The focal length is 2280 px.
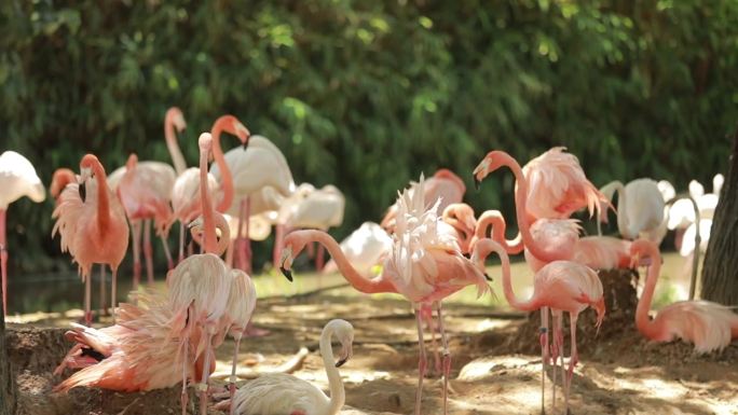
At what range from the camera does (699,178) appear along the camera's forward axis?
974 inches

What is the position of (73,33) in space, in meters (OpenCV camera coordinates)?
(-2.69, -1.58, 20.77)

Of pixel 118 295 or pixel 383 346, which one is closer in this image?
pixel 383 346

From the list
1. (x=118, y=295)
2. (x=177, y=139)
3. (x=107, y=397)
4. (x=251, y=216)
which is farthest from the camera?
(x=177, y=139)

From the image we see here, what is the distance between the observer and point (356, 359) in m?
11.4

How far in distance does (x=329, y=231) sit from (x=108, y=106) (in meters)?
2.75

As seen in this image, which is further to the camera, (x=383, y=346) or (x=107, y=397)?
(x=383, y=346)

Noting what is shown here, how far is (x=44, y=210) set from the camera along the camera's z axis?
67.7 feet

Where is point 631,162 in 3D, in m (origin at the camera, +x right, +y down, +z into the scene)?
(2.83, -0.49, 24.53)

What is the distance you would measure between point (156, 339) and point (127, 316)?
328 millimetres

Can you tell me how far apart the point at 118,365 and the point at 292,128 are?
1377 centimetres

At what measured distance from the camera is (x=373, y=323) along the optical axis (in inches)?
538

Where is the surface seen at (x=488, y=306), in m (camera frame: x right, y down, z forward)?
(0.81, 0.68, 15.49)

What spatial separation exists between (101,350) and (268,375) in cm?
67

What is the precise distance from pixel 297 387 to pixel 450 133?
571 inches

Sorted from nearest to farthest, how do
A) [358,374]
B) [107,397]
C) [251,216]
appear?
[107,397] → [358,374] → [251,216]

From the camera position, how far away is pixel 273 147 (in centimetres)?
1393

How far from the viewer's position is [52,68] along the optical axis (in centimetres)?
2131

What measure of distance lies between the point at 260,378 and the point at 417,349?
4.12 meters

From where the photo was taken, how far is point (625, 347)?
1095cm

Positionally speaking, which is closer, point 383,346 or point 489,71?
point 383,346

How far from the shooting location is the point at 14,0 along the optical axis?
794 inches

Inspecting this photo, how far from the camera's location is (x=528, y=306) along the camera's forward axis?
8.92m
